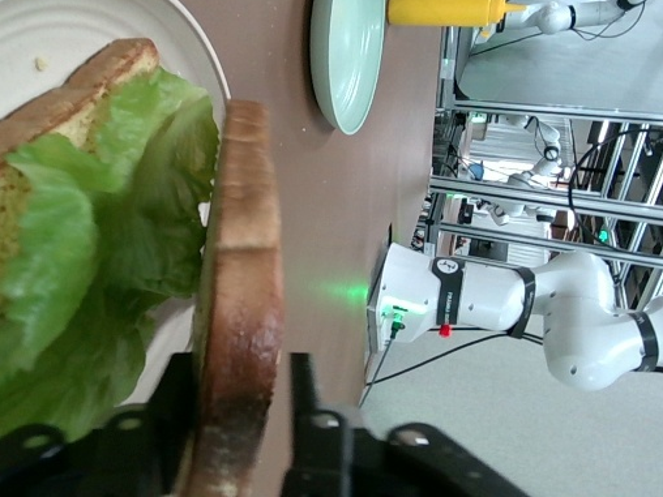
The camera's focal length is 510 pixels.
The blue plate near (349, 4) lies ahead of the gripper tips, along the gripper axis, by 15.0 inches.
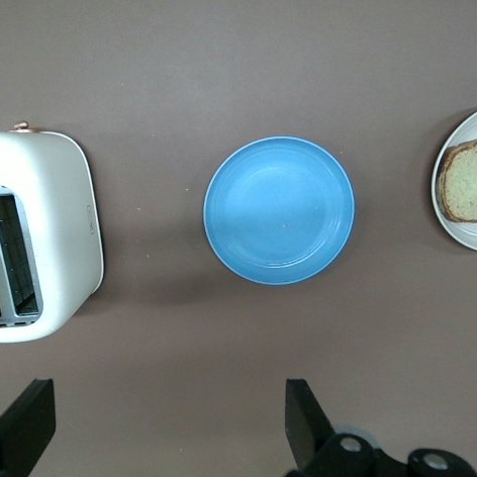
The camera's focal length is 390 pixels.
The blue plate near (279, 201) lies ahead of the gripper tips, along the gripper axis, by 14.8 inches.
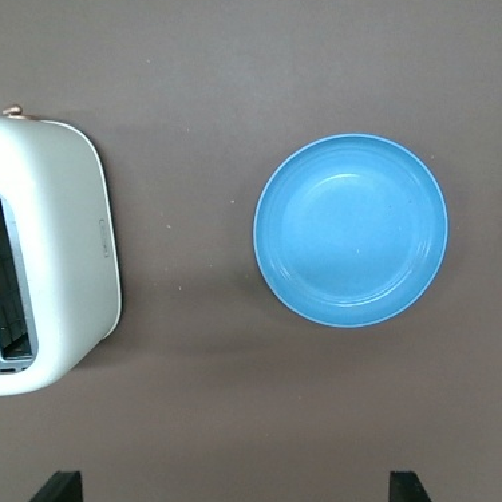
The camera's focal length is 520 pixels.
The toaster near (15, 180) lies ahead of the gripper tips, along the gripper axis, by 9.1 inches.
